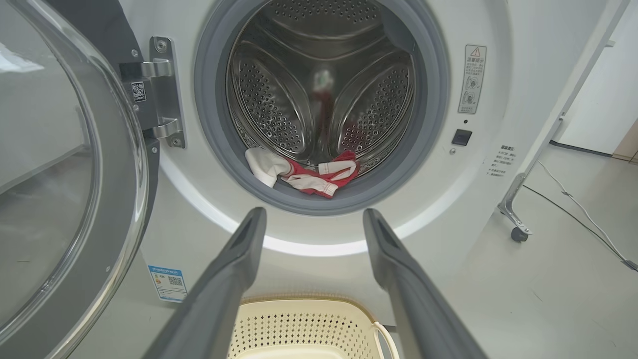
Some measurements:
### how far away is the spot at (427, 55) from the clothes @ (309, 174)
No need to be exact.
247 millimetres

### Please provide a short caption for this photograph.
Gripper facing an open front-loading washing machine

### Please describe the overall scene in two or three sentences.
A white front-loading washing machine stands with its round door open to the left, and a few red and white fabric items rest at the front of its metal drum. Two dark gripper fingers extend from the bottom of the view, with a cream-coloured perforated basket between them. On the right, cables lie across a pale floor near a caster wheel.

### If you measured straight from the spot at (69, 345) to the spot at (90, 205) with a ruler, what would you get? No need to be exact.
116 millimetres

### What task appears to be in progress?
Moving laundry between a washing machine and a basket

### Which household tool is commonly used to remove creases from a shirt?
An iron

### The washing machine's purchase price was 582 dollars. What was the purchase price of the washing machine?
The washing machine's purchase price was 582 dollars.

